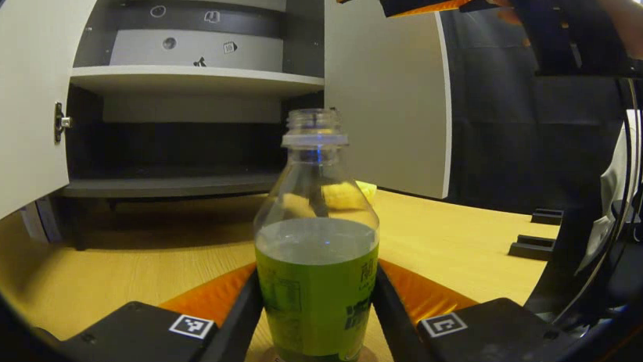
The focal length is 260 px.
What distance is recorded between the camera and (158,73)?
0.295 metres

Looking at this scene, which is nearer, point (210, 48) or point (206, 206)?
point (210, 48)

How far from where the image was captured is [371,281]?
0.393 feet

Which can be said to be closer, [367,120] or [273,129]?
[367,120]

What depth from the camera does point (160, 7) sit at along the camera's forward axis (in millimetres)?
426

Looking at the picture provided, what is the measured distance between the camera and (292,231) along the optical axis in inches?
4.25

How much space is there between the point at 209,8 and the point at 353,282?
801 mm

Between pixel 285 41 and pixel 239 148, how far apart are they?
0.397 meters

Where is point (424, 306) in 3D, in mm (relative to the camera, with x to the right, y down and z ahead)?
(46, 66, 94)

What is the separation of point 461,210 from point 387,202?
0.744ft

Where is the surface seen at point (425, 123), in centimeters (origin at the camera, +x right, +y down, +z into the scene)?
(13.6, -8.0, 29.7)

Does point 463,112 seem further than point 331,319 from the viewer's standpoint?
Yes

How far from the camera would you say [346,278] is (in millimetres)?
106

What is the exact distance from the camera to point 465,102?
0.930 m

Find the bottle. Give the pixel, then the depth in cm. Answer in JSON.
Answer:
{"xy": [316, 252], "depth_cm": 10.4}

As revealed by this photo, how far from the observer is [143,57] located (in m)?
0.461

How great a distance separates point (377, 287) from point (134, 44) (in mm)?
769

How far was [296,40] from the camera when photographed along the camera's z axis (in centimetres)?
58.0
